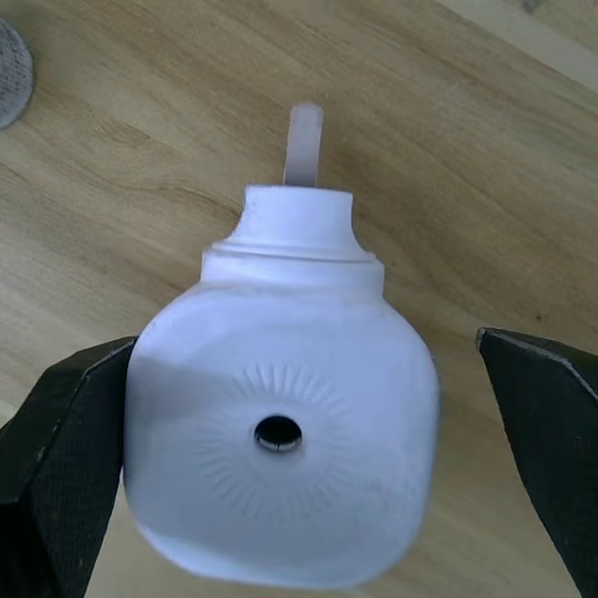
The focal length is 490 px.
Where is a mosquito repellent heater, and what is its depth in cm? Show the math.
Position in the image: (279, 466)
Opposite edges: (140, 338), (428, 352)
Apparent size = √((428 − 140)² + (352 − 338)²) = 288 px
Real size ≈ 5.0 cm
Depth = focal length × real size / apparent size = 490 × 5.0 / 288 = 8.5 cm
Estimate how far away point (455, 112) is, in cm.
10.9
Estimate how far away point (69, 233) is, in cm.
11.8
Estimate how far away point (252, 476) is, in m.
0.080
